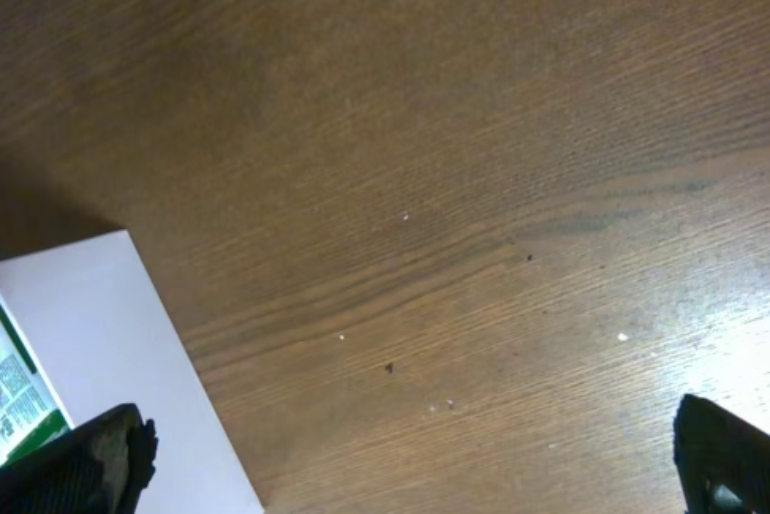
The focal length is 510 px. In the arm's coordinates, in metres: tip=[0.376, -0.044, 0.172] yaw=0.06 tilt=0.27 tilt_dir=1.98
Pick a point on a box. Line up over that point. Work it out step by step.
Box: pixel (75, 291)
Spot straight below the gripper: (426, 251)
Offset right in the picture ≈ -0.158 m
Offset up in the picture ≈ -0.012 m
Picture right, in the arm's axes = (cos(yaw), sin(yaw)) = (cos(0.06), sin(0.06)) = (0.998, 0.060)
Picture up, in the arm's axes = (-sin(yaw), cos(yaw)) = (-0.060, 0.998)
Move = offset right × picture right + offset up × picture up = -0.158 × (0.998, 0.060) + (-0.012) × (-0.060, 0.998) = (-0.157, -0.021) m
Target = tip + move = (0.376, -0.044) + (-0.157, -0.021) = (0.219, -0.065) m
Distance to move = √((-0.157)² + (-0.021)²) = 0.158 m
Lined up already (within 0.02 m)? 0.158 ≥ 0.02, so no
